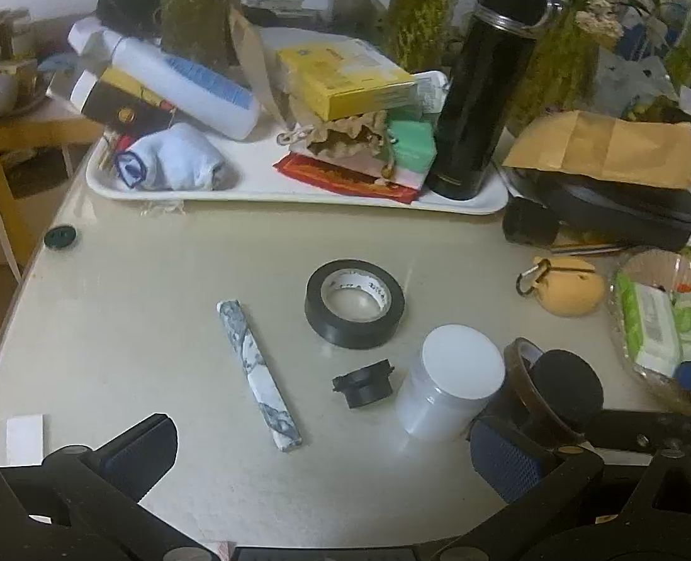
Euclidean the white tray @ column 304, row 197–the white-lidded jar @ column 449, row 392: 22.7 centimetres
Euclidean the black flask @ column 486, row 83–the beige tabletop @ column 178, row 272: 31.1 centimetres
Euclidean pixel column 380, row 145–pixel column 366, row 48: 12.5 centimetres
